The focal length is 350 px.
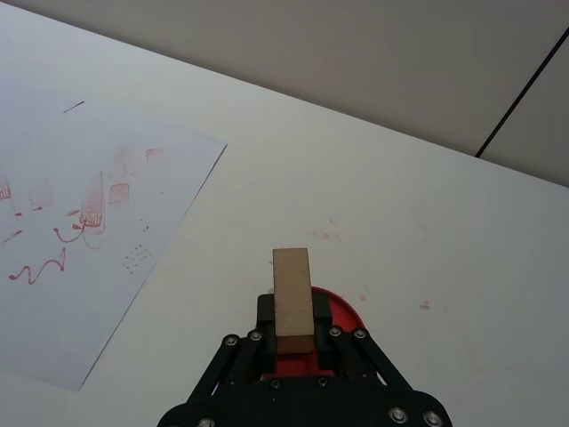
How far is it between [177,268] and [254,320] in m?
0.06

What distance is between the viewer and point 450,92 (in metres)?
0.36

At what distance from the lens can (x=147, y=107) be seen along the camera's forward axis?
27.9cm

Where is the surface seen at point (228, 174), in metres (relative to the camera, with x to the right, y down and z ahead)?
(-0.043, -0.029, 0.259)

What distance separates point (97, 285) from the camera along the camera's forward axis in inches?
7.83

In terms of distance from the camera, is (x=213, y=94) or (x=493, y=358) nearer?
(x=493, y=358)

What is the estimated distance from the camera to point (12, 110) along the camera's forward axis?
9.95 inches

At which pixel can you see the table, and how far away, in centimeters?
(419, 240), 26.2 centimeters

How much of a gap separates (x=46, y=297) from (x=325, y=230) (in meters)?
0.17

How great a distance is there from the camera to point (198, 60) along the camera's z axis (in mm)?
391

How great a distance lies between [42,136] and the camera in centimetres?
24.5

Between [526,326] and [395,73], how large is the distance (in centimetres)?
25.7

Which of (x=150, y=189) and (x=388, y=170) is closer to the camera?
(x=150, y=189)

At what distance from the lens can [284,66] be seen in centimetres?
37.6

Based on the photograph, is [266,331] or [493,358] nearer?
[266,331]

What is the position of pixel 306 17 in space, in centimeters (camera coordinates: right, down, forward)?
(2.0, -19.1, 33.9)

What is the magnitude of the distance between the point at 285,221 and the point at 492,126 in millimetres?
273

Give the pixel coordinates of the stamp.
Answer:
(292, 297)

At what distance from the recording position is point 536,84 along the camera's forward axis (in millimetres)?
334
